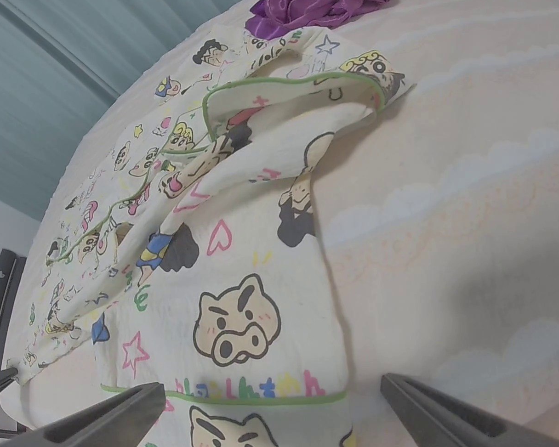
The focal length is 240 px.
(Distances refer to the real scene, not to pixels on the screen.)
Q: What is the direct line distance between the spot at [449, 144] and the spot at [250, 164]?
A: 0.103 metres.
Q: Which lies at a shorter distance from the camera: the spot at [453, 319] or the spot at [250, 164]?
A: The spot at [453, 319].
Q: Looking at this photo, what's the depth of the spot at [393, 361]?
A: 0.072 metres.
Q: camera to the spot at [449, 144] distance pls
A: 0.106 metres.
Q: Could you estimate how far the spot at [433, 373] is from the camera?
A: 0.065 metres.
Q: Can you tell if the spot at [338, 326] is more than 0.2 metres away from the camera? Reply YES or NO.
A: NO.
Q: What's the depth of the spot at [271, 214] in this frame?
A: 0.124 metres.
